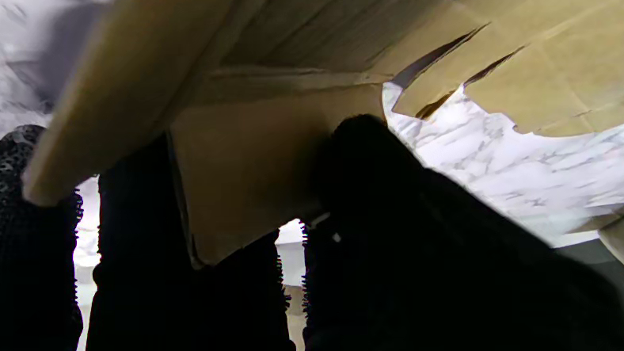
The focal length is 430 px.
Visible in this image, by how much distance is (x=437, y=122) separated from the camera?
0.210 m

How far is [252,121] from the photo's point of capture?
0.298ft

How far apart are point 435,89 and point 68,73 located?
111mm

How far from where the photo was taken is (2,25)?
86 millimetres

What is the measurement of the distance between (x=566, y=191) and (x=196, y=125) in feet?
1.516

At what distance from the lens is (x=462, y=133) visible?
0.233 metres

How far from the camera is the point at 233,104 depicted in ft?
0.288

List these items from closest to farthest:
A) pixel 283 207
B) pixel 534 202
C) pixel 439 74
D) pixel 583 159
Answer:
pixel 283 207 → pixel 439 74 → pixel 583 159 → pixel 534 202

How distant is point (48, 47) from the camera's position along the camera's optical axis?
3.80 inches

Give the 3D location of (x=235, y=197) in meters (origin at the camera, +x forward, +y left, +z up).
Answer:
(0.088, 0.016, -0.004)

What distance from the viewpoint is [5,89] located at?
0.354ft

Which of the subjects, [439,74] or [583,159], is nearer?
[439,74]

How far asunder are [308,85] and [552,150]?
0.247 m

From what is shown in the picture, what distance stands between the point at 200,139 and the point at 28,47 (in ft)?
0.181

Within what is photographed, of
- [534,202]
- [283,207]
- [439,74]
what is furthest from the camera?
[534,202]

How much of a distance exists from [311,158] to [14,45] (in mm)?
77

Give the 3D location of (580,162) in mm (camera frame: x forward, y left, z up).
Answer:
(352, -190, 11)

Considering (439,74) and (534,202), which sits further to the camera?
(534,202)

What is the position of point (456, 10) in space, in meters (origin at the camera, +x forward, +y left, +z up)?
(0.111, -0.035, 0.041)

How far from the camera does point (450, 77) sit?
0.459 ft

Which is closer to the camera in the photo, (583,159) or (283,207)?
(283,207)

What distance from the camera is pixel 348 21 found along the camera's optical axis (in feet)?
0.309
